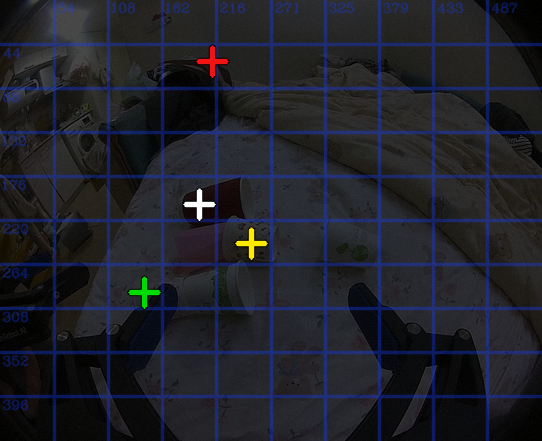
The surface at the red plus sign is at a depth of 954 mm.
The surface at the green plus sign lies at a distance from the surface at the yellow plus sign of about 161 mm.
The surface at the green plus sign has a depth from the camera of 229 mm.
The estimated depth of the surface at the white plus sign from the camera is 351 mm.
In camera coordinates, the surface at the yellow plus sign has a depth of 287 mm.
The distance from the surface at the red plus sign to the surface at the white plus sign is 1149 mm.
